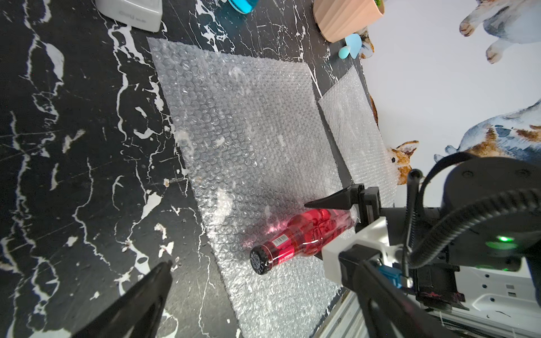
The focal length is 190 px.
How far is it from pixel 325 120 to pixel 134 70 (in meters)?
0.353

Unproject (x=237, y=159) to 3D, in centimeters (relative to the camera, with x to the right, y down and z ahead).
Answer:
(-3.5, -0.7, 24.9)

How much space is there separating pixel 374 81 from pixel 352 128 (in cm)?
34.9

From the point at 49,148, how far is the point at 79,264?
0.083 m

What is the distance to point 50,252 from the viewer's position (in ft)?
0.429

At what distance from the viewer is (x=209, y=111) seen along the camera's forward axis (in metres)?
0.232

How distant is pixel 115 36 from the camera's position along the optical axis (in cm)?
17.8

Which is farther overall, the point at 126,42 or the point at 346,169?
the point at 346,169

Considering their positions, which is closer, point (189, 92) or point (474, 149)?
point (189, 92)

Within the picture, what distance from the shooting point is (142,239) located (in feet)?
0.545

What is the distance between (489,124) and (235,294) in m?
0.781

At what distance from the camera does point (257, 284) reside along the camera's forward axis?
9.27 inches

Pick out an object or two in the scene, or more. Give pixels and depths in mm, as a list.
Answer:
- bubble wrap sheet [243, 131]: 262 mm
- red bottle [295, 238]: 223 mm

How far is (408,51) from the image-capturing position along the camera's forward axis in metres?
0.641

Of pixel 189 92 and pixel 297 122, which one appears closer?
pixel 189 92

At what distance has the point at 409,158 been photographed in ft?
2.204

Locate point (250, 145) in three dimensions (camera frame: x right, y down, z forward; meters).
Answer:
(-0.019, -0.025, 0.265)

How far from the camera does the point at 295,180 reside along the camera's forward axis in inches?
12.49
